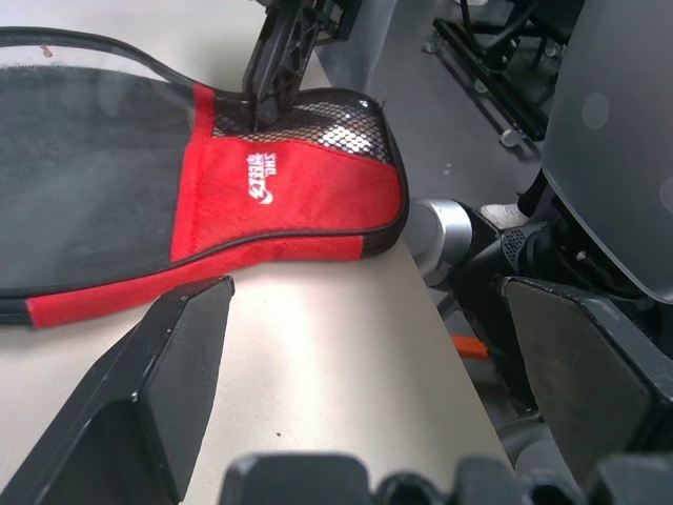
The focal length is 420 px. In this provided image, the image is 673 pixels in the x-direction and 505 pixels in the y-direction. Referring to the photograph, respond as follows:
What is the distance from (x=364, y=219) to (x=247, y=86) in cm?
10.0

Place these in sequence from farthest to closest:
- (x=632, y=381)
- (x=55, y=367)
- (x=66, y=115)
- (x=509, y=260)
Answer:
(x=509, y=260) → (x=66, y=115) → (x=55, y=367) → (x=632, y=381)

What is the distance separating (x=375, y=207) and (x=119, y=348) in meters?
0.16

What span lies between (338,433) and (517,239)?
276mm

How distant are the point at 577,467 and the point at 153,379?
7.6 centimetres

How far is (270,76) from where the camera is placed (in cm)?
22.0

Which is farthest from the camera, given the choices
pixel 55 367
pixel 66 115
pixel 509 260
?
pixel 509 260

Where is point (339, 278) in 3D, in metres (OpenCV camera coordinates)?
(0.001, 0.012, 0.202)

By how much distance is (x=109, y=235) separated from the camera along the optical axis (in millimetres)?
179

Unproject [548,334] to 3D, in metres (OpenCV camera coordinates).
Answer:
(0.044, 0.017, 0.085)

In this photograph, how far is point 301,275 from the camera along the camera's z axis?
198 millimetres

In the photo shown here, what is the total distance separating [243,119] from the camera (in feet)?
0.77

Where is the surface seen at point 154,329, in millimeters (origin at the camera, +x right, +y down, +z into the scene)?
(-31, 13, 70)

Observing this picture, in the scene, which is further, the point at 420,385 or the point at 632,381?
the point at 420,385

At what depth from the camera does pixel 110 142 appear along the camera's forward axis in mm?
212

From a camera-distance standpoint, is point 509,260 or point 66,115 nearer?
point 66,115

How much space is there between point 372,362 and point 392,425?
0.089 feet

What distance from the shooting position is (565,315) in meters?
0.08

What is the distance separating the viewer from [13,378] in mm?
150

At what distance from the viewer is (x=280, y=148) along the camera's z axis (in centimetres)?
22.3

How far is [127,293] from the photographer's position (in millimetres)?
164

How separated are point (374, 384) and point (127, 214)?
0.13m

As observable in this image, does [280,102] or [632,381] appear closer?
[632,381]
